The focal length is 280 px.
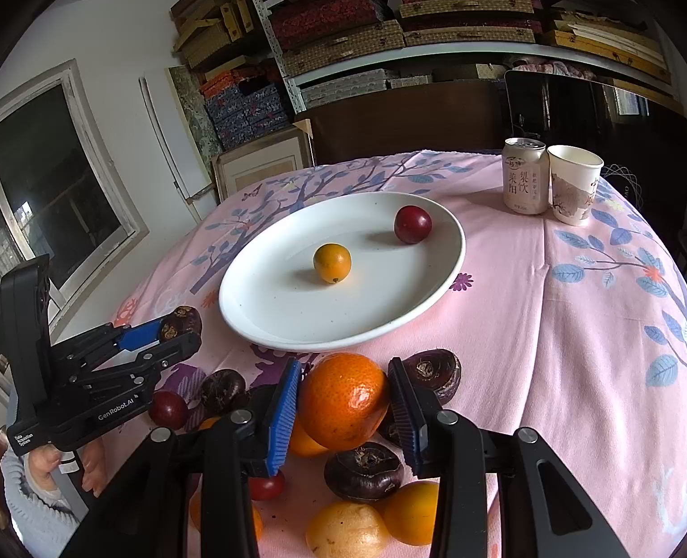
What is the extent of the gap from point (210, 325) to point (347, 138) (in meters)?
1.08

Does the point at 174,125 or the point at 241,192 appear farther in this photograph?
the point at 174,125

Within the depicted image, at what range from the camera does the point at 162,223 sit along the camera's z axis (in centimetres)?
121.7

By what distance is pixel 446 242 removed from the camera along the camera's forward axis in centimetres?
25.7

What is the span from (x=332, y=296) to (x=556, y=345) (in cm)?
20.2

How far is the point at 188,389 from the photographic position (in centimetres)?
22.9

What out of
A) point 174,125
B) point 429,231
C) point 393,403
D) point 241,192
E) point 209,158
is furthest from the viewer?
point 209,158

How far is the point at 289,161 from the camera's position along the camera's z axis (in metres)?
1.22

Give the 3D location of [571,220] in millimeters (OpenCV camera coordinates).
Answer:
(271, -75, 242)

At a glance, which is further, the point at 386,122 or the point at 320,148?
the point at 320,148

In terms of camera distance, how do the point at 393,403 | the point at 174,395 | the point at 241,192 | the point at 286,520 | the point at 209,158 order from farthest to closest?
the point at 209,158, the point at 241,192, the point at 174,395, the point at 286,520, the point at 393,403

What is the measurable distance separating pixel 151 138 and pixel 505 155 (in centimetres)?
155.0

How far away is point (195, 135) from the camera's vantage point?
1288 mm

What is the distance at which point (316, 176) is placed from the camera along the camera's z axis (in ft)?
1.90

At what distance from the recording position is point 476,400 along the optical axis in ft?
0.51

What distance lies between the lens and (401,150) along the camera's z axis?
106.5 centimetres

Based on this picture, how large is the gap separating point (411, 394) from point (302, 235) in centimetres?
30.4

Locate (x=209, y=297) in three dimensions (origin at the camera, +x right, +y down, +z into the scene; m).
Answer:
(-0.182, 0.023, 0.343)

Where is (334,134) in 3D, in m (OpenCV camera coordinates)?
(-0.042, -0.654, 1.129)

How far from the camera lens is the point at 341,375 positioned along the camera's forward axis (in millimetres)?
104

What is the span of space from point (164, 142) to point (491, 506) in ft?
5.58

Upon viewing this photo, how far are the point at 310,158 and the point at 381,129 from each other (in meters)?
0.35

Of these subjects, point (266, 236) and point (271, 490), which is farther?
point (266, 236)
